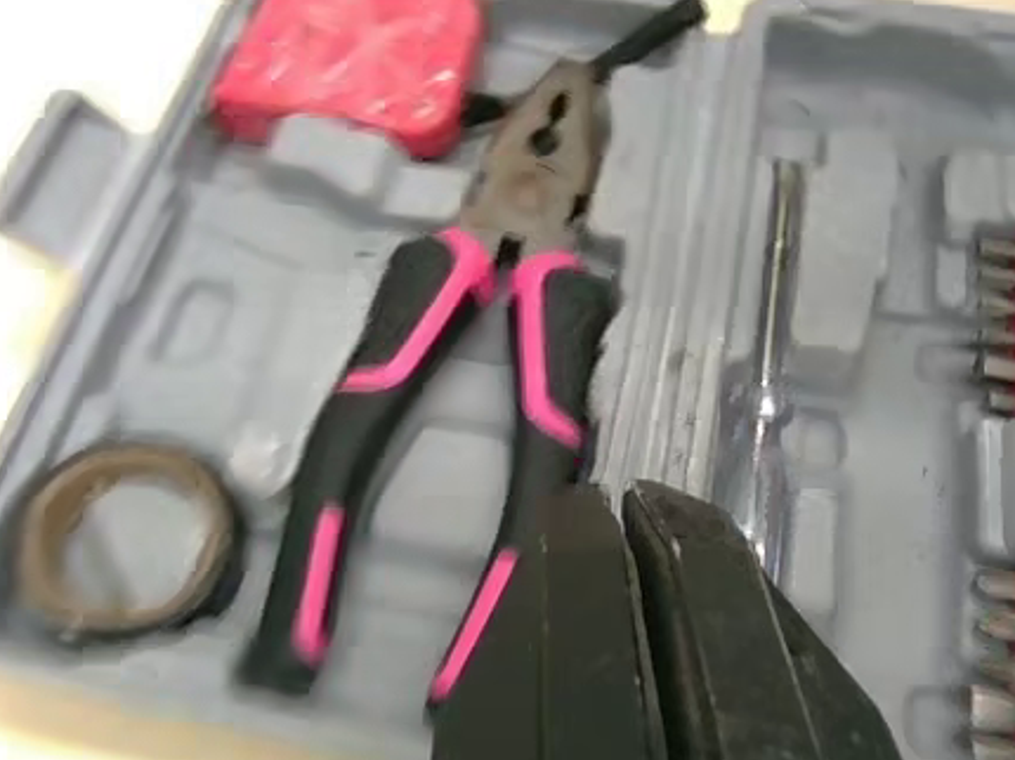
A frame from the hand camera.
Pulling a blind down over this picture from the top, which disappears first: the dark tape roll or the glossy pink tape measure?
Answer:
the glossy pink tape measure
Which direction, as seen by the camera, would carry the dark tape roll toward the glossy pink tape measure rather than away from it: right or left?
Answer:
right
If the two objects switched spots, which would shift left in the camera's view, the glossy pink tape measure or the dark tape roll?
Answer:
the glossy pink tape measure
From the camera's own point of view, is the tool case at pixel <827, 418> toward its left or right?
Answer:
right
